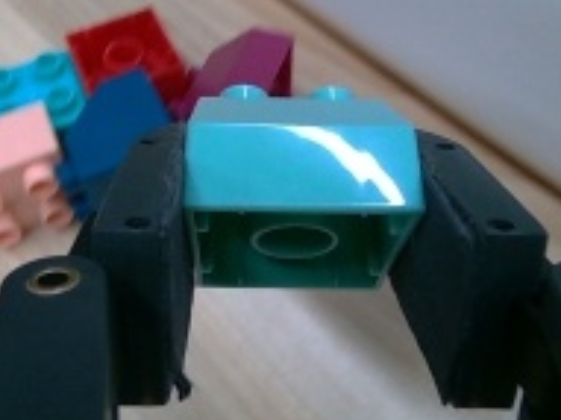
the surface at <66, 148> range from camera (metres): 0.175
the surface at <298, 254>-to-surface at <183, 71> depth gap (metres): 0.095
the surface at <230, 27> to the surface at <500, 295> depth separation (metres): 0.160
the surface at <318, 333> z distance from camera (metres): 0.177
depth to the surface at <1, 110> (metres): 0.191
